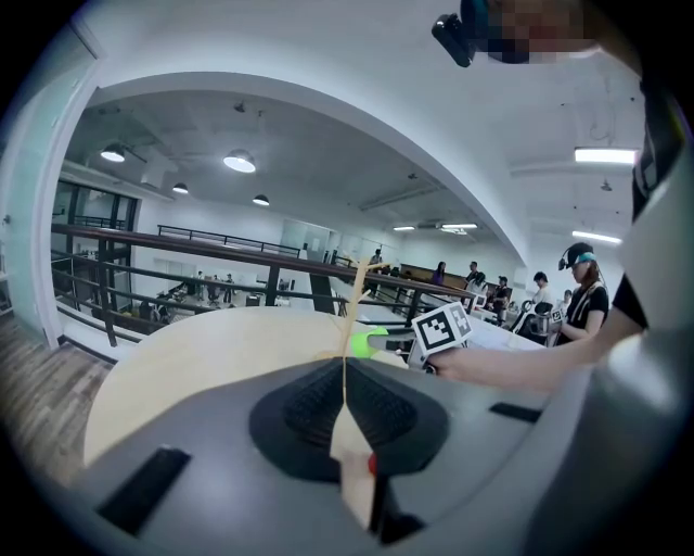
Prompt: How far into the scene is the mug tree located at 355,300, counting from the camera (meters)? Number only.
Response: 0.43

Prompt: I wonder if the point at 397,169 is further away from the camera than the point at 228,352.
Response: Yep.

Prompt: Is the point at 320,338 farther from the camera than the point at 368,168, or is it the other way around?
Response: point at 368,168

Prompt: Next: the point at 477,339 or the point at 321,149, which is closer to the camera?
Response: point at 477,339

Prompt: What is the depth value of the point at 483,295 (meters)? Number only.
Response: 2.62

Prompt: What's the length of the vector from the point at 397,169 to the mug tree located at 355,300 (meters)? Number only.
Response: 4.31

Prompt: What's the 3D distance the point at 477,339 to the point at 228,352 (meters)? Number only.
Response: 1.35

